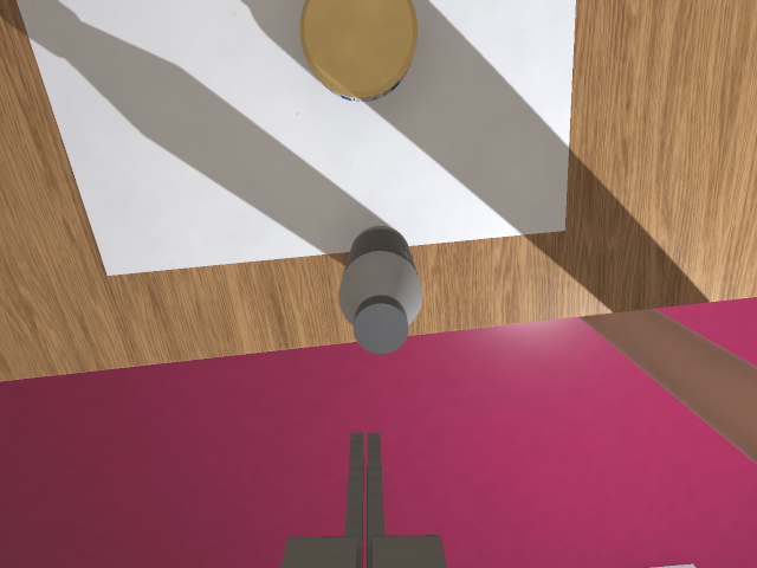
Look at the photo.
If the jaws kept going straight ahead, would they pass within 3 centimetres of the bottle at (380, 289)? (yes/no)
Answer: yes
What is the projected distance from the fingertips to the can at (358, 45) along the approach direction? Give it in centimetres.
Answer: about 22.6 centimetres
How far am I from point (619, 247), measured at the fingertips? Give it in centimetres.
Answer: about 34.6 centimetres
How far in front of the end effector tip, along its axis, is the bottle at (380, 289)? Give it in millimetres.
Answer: about 120 millimetres
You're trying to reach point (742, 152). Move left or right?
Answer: right
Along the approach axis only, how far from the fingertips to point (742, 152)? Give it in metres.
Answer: about 0.253 metres
